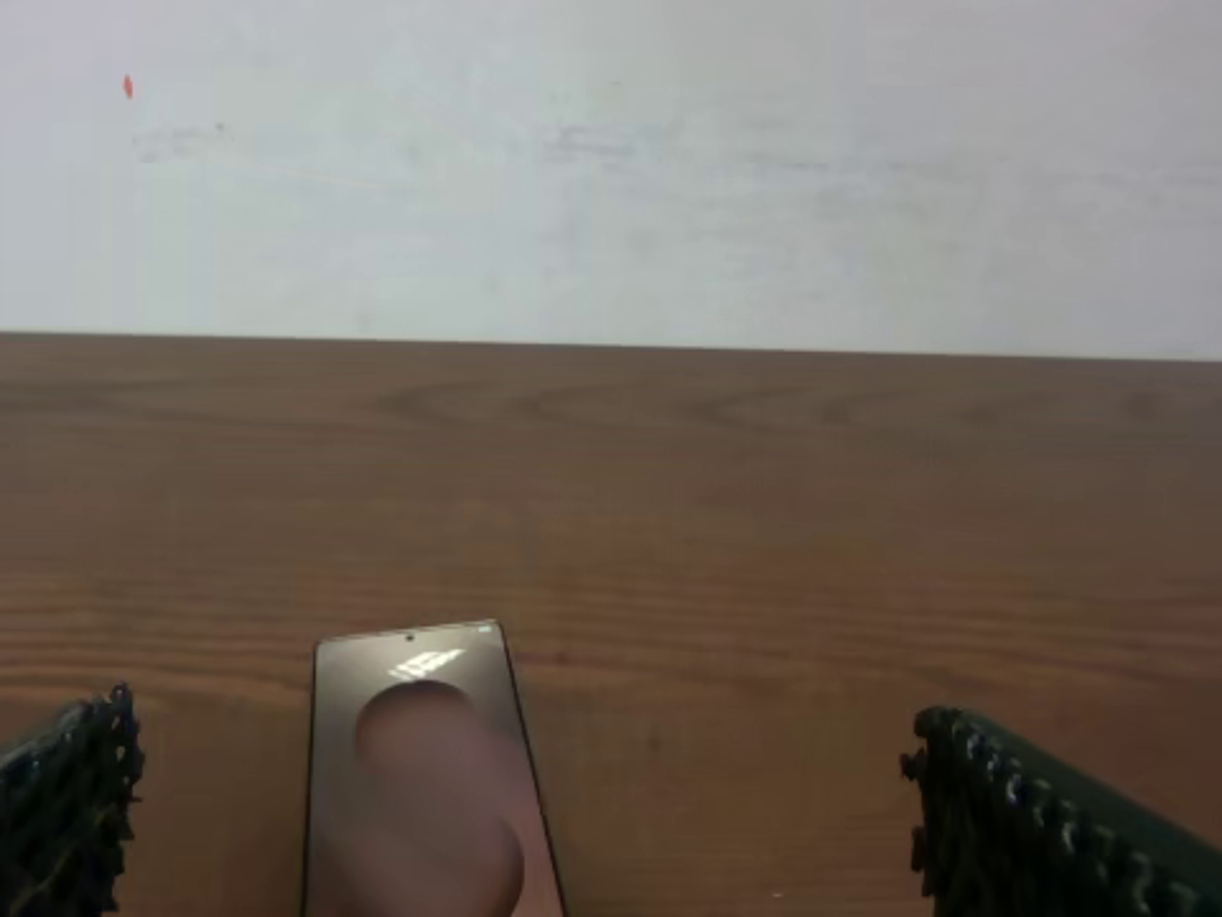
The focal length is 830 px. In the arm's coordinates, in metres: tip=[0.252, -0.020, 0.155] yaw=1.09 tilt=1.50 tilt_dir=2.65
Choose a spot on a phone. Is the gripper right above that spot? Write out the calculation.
Phone: at (428, 839)
Going straight down, the gripper lands: below the image
Error right in the image ≈ -0.025 m
Error up in the image ≈ 0.098 m
Image right, in the arm's axes = (cos(yaw), sin(yaw)) = (cos(1.09), sin(1.09)) = (0.462, 0.887)
Image up, in the arm's axes = (-sin(yaw), cos(yaw)) = (-0.887, 0.462)
Move = error right × image right + error up × image up = -0.025 × (0.462, 0.887) + 0.098 × (-0.887, 0.462) = (-0.098, 0.023) m
Target = tip + move = (0.252, -0.020) + (-0.098, 0.023) = (0.154, 0.003) m
Length of the move = √((-0.098)² + 0.023²) = 0.101 m
Lined up (within 0.02 m)? 0.101 ≥ 0.02, so no
